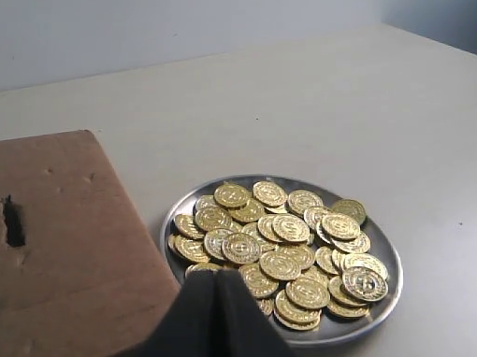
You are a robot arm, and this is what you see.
Turning the camera which way, right or left, would fail to move the plate at <335, 330> toward the centre of the frame?
Answer:
Left
Which way, left or right, is the wrong direction to pan the camera to centre the plate at <335, 330>?
Answer:
Left
